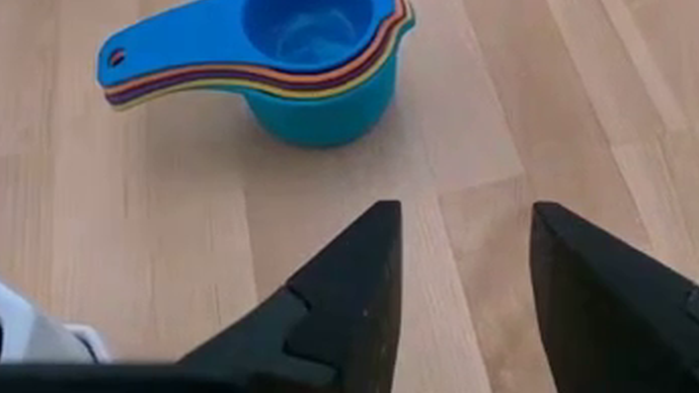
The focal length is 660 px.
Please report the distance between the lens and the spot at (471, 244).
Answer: about 12.3 inches
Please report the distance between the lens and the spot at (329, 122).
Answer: about 12.4 inches
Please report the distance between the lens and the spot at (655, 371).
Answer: about 2.5 inches
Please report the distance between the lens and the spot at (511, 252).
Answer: about 12.2 inches
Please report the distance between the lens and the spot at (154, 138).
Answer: about 13.8 inches
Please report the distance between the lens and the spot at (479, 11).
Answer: about 14.5 inches
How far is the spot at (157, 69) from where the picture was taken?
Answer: about 11.7 inches
